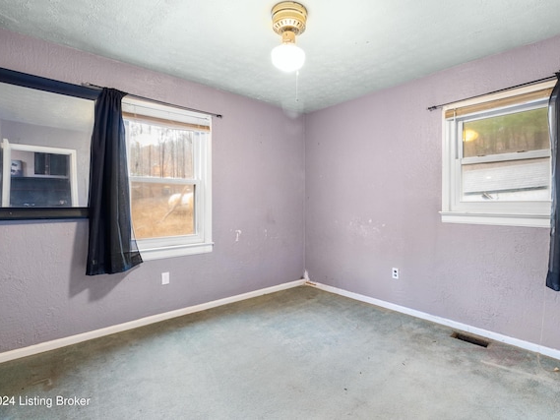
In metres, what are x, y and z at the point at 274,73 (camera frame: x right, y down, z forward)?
(-0.05, -1.26, 2.80)

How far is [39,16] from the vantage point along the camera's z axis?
2020mm

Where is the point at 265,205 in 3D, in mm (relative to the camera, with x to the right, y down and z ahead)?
(-173, -60, 3694)

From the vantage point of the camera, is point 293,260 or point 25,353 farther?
point 293,260

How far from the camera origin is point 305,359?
7.10 ft

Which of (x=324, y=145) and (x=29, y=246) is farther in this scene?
(x=324, y=145)

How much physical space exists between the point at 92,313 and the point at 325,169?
2.81 m

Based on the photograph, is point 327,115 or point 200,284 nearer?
point 200,284

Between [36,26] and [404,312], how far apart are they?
12.4 ft

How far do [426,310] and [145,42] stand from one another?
3319 millimetres

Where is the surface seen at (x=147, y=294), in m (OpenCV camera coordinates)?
(-1.21, 0.77, 2.83)

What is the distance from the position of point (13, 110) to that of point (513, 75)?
3.70 metres

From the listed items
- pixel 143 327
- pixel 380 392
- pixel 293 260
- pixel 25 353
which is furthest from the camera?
pixel 293 260

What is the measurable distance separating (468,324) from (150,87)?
352cm

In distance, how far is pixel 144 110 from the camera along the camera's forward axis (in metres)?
2.79

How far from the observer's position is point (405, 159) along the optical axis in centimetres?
298

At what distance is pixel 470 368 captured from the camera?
2.00m

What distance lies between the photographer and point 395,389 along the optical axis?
1804 millimetres

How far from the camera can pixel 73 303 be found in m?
2.48

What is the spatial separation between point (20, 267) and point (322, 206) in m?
2.93

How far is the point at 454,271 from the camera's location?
104 inches

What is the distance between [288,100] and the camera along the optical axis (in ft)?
11.7

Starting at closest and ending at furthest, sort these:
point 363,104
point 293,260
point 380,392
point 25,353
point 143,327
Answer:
point 380,392, point 25,353, point 143,327, point 363,104, point 293,260
